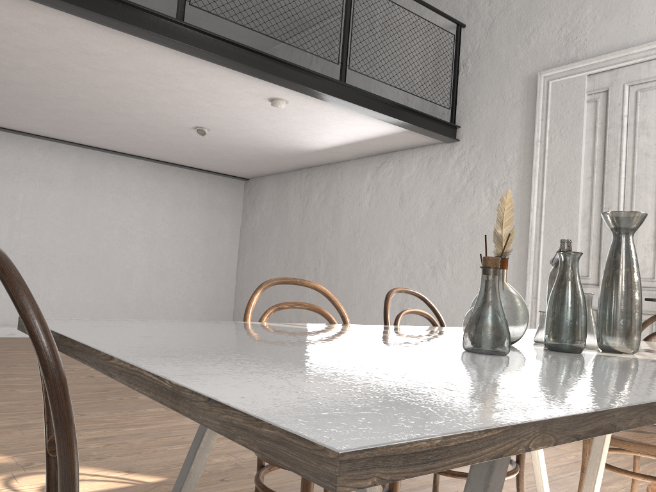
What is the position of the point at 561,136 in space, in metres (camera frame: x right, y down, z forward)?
(1.99, -0.97, 4.84)

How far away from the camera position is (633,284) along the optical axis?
4.97ft

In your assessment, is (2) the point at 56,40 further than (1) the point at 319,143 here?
No

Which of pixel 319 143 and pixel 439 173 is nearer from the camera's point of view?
pixel 439 173

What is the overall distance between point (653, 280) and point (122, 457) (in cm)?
377

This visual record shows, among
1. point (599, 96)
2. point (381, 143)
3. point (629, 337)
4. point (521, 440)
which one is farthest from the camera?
point (381, 143)

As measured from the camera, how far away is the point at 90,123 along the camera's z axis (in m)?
6.18

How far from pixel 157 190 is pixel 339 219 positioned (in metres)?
2.76

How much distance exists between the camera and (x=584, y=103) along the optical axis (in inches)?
185

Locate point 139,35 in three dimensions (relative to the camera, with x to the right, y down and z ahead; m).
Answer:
(-1.24, -1.42, 3.74)

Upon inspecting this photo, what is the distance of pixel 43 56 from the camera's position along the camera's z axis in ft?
14.1

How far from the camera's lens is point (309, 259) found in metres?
7.40

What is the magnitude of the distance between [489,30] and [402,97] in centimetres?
119

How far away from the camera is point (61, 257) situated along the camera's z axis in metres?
7.21

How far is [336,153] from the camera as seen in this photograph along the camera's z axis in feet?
21.8

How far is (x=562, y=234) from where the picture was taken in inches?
187

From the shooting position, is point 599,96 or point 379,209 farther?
point 379,209

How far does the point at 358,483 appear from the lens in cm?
42

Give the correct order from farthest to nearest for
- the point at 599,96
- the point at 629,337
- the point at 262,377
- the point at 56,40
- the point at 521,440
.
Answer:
the point at 599,96
the point at 56,40
the point at 629,337
the point at 262,377
the point at 521,440

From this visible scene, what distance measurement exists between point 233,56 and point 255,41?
465 cm

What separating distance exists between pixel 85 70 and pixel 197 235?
13.3 ft

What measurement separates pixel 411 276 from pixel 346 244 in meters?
1.13

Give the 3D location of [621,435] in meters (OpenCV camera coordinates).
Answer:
(1.05, 0.66, 2.03)
